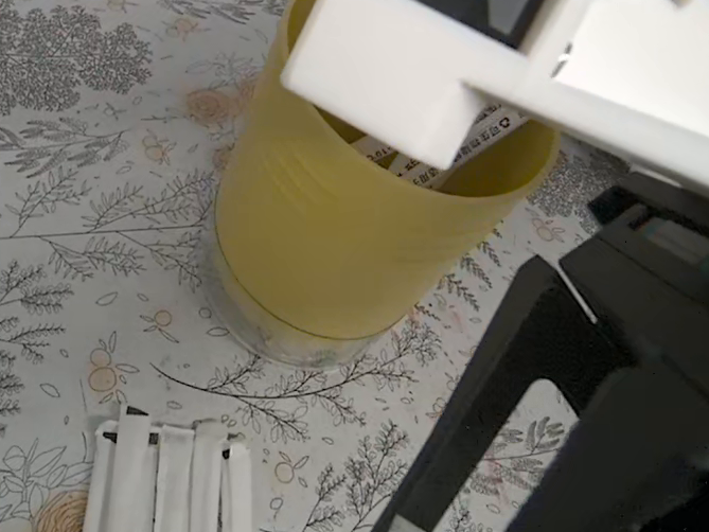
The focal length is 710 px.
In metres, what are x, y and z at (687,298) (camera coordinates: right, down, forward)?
(0.051, 0.004, 0.129)

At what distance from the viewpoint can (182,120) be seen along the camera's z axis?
416 mm

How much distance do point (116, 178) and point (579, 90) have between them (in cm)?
31.2

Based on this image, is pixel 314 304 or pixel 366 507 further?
pixel 366 507

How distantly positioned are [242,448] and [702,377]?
25.1cm

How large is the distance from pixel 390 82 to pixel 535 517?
67 millimetres

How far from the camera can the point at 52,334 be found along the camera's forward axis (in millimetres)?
327

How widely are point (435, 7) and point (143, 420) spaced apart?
25.7cm

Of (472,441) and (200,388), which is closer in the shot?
(472,441)

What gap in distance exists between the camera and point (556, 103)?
11.5 cm

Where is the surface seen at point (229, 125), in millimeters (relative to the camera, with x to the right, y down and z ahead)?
(-78, -81, 429)

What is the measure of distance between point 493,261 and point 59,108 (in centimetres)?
27.3

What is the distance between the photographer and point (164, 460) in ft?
1.048

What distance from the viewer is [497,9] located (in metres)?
0.109

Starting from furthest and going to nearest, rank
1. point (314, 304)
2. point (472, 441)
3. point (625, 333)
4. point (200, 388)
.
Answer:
point (200, 388) > point (314, 304) > point (472, 441) > point (625, 333)

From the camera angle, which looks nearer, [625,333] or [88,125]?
[625,333]

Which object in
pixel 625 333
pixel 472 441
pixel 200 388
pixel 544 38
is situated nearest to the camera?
pixel 544 38

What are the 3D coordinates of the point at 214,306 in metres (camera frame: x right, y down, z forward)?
(-0.074, 0.019, 0.370)

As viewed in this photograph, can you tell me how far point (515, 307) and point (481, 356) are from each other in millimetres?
12

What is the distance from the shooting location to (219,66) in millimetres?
449

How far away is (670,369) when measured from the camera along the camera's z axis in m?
0.118

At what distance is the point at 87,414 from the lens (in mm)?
319

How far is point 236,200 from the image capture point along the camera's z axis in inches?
12.05
